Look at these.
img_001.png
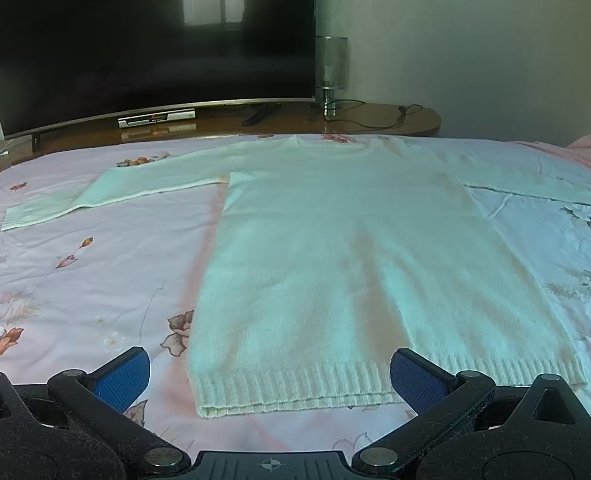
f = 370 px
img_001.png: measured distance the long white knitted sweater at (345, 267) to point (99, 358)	25.0 cm
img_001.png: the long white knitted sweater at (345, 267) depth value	37.4 cm
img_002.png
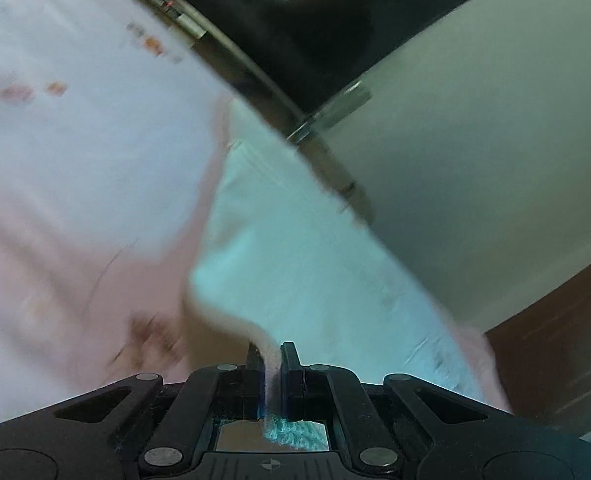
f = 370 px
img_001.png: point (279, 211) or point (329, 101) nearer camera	point (279, 211)
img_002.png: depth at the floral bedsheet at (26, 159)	14.4 cm
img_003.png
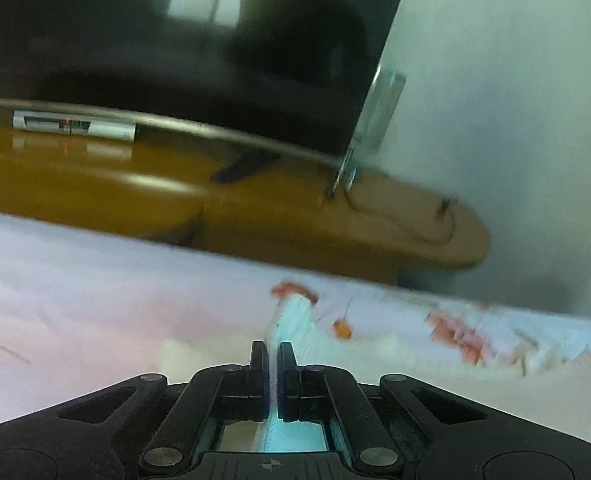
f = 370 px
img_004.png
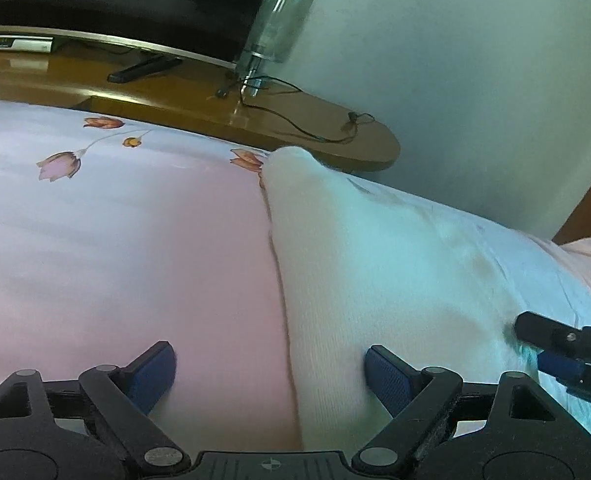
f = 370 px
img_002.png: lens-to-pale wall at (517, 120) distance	131.9 cm
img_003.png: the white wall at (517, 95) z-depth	88.8 cm
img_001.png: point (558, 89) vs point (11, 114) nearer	point (11, 114)
